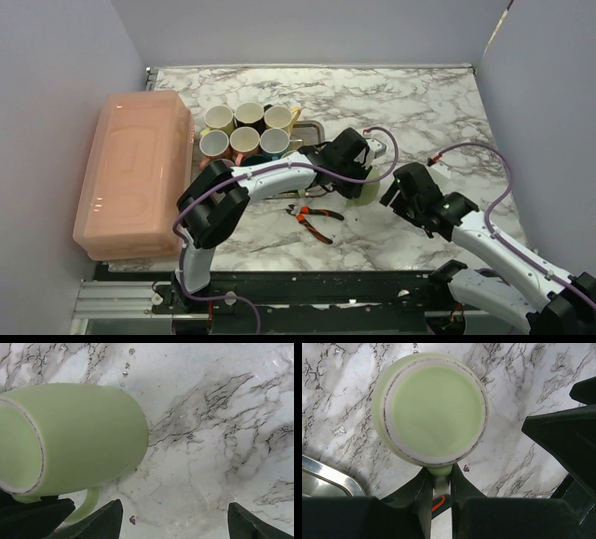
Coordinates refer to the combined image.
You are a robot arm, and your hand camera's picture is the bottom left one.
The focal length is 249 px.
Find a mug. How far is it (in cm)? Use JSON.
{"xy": [68, 443], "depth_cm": 14.3}
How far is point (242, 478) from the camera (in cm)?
20.5
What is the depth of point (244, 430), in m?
0.20
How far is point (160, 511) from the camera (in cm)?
23.8
